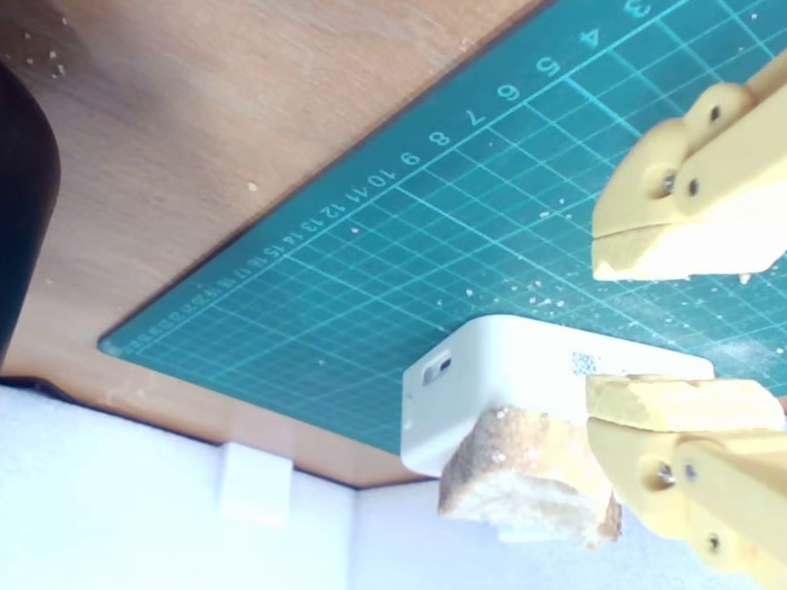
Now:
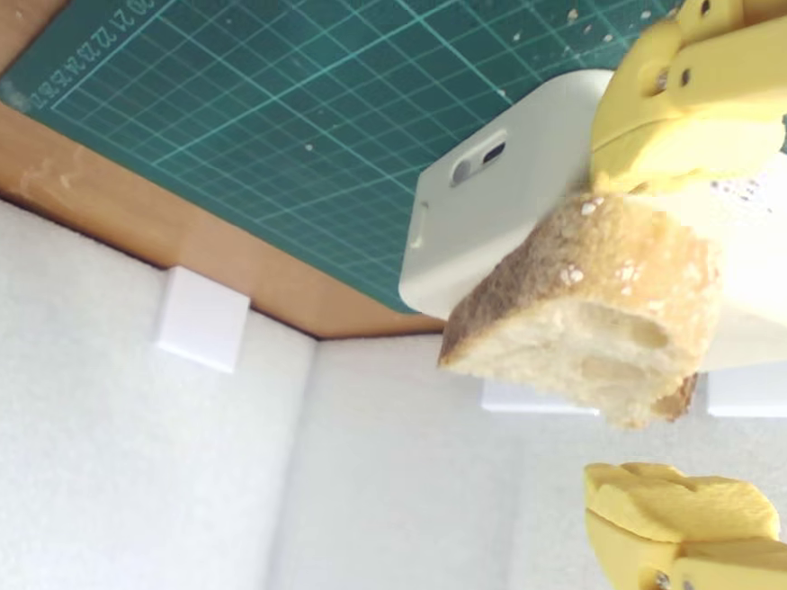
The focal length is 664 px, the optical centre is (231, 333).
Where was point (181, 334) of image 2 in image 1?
[240, 495]
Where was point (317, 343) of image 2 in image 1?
[356, 492]
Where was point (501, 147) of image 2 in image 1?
[449, 360]
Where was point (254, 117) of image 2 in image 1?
[280, 348]
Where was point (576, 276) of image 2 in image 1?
[501, 457]
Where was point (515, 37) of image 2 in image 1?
[438, 303]
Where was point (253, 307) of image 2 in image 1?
[296, 467]
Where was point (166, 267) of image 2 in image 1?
[220, 443]
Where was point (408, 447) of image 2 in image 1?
[445, 579]
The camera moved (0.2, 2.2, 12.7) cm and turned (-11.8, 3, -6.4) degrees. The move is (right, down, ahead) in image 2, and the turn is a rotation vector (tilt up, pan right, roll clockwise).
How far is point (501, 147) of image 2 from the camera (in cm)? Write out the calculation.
In image 1: (449, 360)
Lens distortion: small
With the camera's turn undone = (449, 360) rotated by (11.8, -3, 6.4) degrees = (416, 245)
Parallax in y = 245 - 147 = 98 px
Pixels from centre = 245 - 333 = -88 px
Depth = (focal length * move down - pixels from centre * move ahead) / parallax = (664 * 2.2 - (-88) * 12.7) / 98 = (1460.8 - (-1117.6)) / 98 = 2578.4 / 98 = 26.3 cm
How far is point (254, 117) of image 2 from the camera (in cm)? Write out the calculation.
In image 1: (280, 348)
Lens distortion: small
With the camera's turn undone = (280, 348) rotated by (11.8, -3, 6.4) degrees = (251, 214)
Parallax in y = 214 - 117 = 97 px
Pixels from centre = 214 - 333 = -119 px
Depth = (focal length * move down - pixels from centre * move ahead) / parallax = (664 * 2.2 - (-119) * 12.7) / 97 = (1460.8 - (-1511.3)) / 97 = 2972.1 / 97 = 30.6 cm
